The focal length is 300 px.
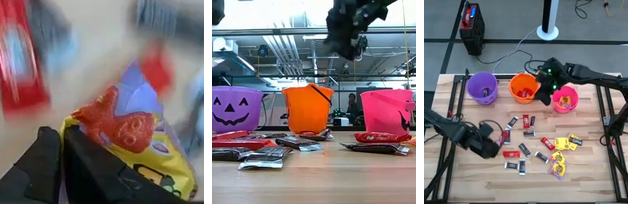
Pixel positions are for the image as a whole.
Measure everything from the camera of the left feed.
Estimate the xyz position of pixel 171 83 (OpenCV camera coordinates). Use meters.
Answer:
(0.058, -0.016, 0.278)

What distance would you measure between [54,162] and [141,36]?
0.678 ft

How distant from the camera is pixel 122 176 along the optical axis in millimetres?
72

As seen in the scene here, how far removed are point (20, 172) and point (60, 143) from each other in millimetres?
25

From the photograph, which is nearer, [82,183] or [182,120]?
[82,183]

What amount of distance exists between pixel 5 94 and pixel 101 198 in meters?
0.163

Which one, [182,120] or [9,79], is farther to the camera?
[182,120]

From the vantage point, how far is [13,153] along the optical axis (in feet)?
0.724

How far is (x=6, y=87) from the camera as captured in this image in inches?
8.26

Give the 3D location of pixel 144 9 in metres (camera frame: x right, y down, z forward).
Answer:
(0.035, -0.079, 0.268)

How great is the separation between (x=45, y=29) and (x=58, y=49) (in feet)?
0.059

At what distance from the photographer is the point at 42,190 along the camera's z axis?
2.46 inches

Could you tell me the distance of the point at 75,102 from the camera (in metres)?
0.241

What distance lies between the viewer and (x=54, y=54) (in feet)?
0.753

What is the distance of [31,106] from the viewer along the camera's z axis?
0.220 m

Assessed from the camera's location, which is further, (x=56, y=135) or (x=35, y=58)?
(x=35, y=58)

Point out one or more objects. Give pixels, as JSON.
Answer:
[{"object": "yellow packet", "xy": [143, 149]}]

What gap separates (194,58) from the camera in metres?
0.288
